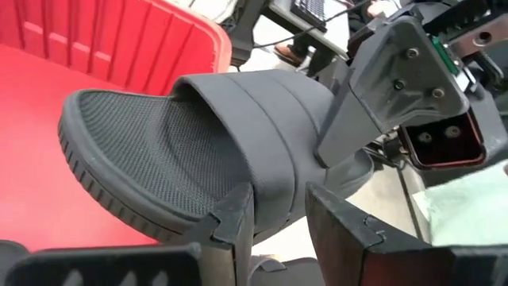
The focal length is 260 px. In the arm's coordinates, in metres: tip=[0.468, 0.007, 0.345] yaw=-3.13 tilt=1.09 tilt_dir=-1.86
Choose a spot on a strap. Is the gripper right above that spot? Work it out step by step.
Strap: pixel (274, 202)
Going straight down, the gripper lands at: (277, 192)
Offset right in the image ≈ 0.001 m
Offset up in the image ≈ -0.003 m
Image right, in the arm's axes = (cos(yaw), sin(yaw)) = (cos(-3.13), sin(-3.13)) = (-1.000, -0.012)
Image up, in the arm's axes = (-sin(yaw), cos(yaw)) = (0.012, -1.000)
Move = offset right × image right + offset up × image up = 0.001 × (-1.000, -0.012) + (-0.003) × (0.012, -1.000) = (-0.001, 0.003) m
New position = tip + move = (0.468, 0.007) + (-0.001, 0.003) = (0.467, 0.010) m
Length of the move = √((-0.001)² + 0.003²) = 0.003 m
Lined up (within 0.02 m)? 0.003 < 0.02, so yes
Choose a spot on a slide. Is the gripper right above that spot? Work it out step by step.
Slide: pixel (167, 159)
Going straight down, the gripper lands at: (277, 192)
Offset right in the image ≈ -0.045 m
Offset up in the image ≈ 0.018 m
Image right, in the arm's axes = (cos(yaw), sin(yaw)) = (cos(-3.13), sin(-3.13)) = (-1.000, -0.012)
Image up, in the arm's axes = (-sin(yaw), cos(yaw)) = (0.012, -1.000)
Move = offset right × image right + offset up × image up = -0.045 × (-1.000, -0.012) + 0.018 × (0.012, -1.000) = (0.045, -0.017) m
New position = tip + move = (0.468, 0.007) + (0.045, -0.017) = (0.513, -0.010) m
Length of the move = √(0.045² + (-0.017)²) = 0.048 m
Lined up (within 0.02 m)? 0.048 ≥ 0.02, so no
